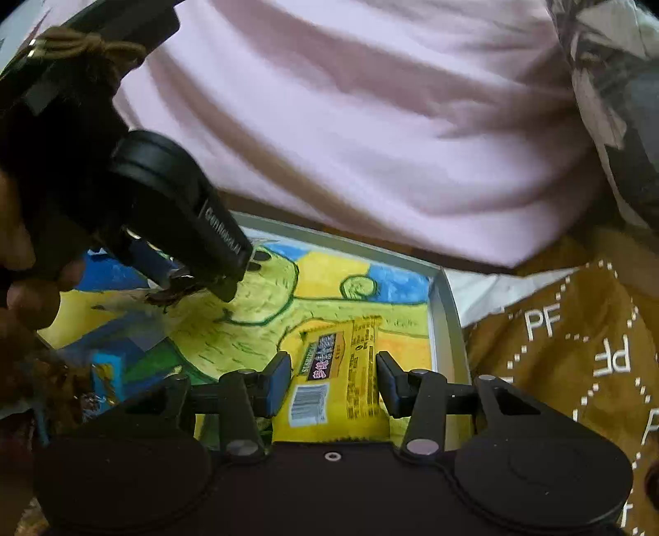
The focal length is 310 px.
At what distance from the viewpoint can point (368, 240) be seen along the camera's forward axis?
35.4cm

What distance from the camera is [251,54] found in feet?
1.042

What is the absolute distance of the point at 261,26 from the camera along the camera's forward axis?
11.71 inches

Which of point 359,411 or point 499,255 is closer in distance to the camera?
point 359,411

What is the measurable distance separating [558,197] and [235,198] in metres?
0.440

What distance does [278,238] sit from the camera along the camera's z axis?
33.8 centimetres

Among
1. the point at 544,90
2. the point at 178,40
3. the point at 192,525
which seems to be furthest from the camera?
the point at 544,90

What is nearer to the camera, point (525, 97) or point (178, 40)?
point (178, 40)

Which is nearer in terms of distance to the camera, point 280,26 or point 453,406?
point 453,406

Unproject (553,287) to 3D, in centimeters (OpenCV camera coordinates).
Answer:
(18.8, 0.2, 21.4)

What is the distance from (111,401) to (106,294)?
16.1 centimetres

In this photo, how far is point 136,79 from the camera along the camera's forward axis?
30.5 cm

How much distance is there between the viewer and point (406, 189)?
0.335 meters

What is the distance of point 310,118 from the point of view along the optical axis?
329 mm

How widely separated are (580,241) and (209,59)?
576mm

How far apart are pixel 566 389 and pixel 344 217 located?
0.276 m

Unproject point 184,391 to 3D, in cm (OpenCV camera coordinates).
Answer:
(-4.3, 3.1, 7.9)

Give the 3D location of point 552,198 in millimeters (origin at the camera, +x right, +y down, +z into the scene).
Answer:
(306, -120, 337)

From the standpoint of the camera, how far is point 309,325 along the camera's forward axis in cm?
24.1

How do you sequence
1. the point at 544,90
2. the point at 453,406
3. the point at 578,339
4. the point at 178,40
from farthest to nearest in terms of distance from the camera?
the point at 544,90, the point at 178,40, the point at 578,339, the point at 453,406

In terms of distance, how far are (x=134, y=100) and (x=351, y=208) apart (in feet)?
1.150

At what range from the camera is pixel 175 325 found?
20.7 cm

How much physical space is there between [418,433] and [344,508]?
2.6cm
